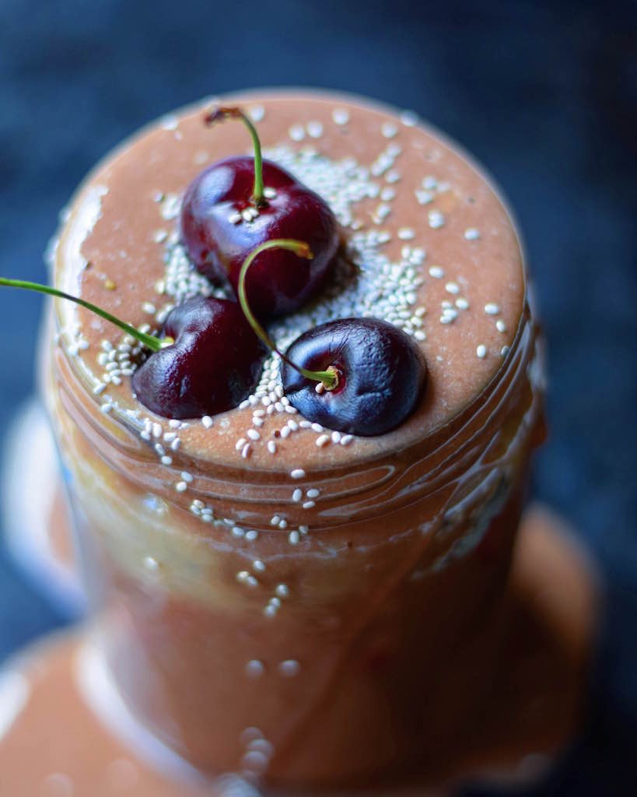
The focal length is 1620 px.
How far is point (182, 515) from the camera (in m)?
0.258
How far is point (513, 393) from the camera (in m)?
0.265
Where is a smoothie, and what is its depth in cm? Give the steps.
Location: (290, 507)
Opposite edges: (299, 91), (299, 784)
Size in pixels = 784 − 91 = 693 px
Physical size ≈ 11.6 cm
Distance = focal length × physical size ÷ size in pixels = 1620 × 11.6 ÷ 693 = 27.1 cm
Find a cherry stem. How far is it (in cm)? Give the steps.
Location: (259, 329)
Opposite edges: (260, 244), (327, 390)
Size in pixels = √((327 − 260)² + (390 − 244)²) = 161 px
Physical size ≈ 2.4 cm
Distance = focal length × physical size ÷ size in pixels = 1620 × 2.4 ÷ 161 = 24.1 cm
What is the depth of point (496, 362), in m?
0.257
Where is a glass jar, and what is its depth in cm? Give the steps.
Location: (309, 597)
Opposite edges: (90, 601), (508, 569)
Size in pixels = √((508 − 90)² + (601 − 569)²) = 419 px
Physical size ≈ 7.2 cm
Distance = focal length × physical size ÷ size in pixels = 1620 × 7.2 ÷ 419 = 27.8 cm
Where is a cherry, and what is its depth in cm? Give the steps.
Location: (256, 221)
Opposite edges: (204, 117), (306, 300)
Size in pixels = √((306 − 204)² + (300 − 117)²) = 210 px
Physical size ≈ 3.3 cm
Distance = focal length × physical size ÷ size in pixels = 1620 × 3.3 ÷ 210 = 25.5 cm
